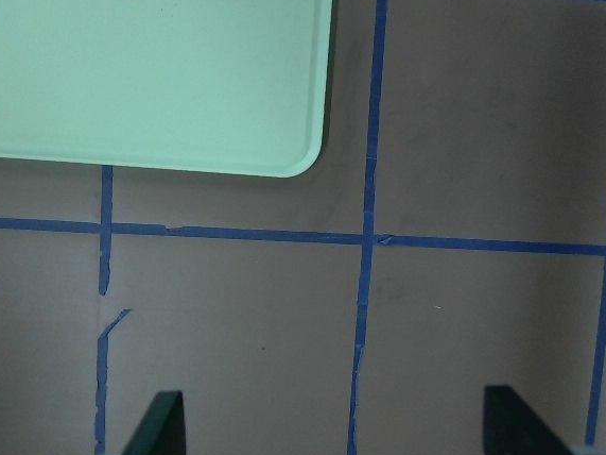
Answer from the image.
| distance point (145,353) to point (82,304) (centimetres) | 8 |
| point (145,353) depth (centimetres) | 47 |
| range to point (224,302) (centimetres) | 47 |
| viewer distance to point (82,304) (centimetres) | 46 |
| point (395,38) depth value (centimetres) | 45 |
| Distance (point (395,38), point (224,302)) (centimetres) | 29 |
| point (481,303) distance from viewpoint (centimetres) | 48 |
